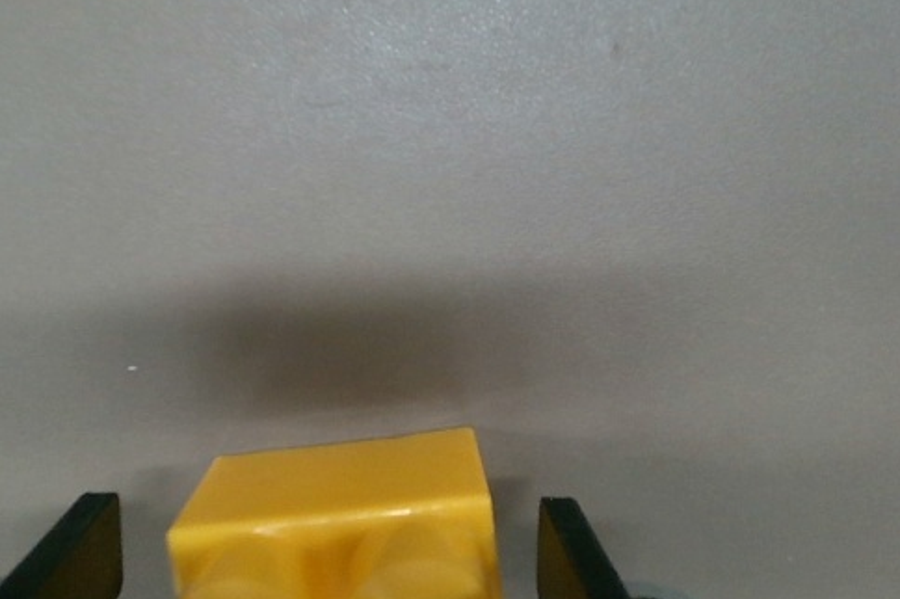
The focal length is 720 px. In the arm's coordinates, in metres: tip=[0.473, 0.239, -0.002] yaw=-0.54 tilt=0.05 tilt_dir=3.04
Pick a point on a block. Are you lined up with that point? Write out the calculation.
Block: pixel (335, 559)
Spot straight below the gripper: (332, 513)
Error right in the picture ≈ 0.003 m
Error up in the picture ≈ 0.007 m (as if seen from straight overhead; perspective puts the point's pixel below the landing spot)
Picture right, in the arm's axes = (cos(yaw), sin(yaw)) = (cos(-0.54), sin(-0.54)) = (0.858, -0.514)
Picture up, in the arm's axes = (-sin(yaw), cos(yaw)) = (0.514, 0.858)
Move = error right × picture right + error up × picture up = 0.003 × (0.858, -0.514) + 0.007 × (0.514, 0.858) = (0.006, 0.004) m
Goal = tip + move = (0.473, 0.239) + (0.006, 0.004) = (0.479, 0.243) m
Length of the move = √(0.006² + 0.004²) = 0.007 m
Lined up (within 0.02 m)? 0.007 < 0.02, so yes
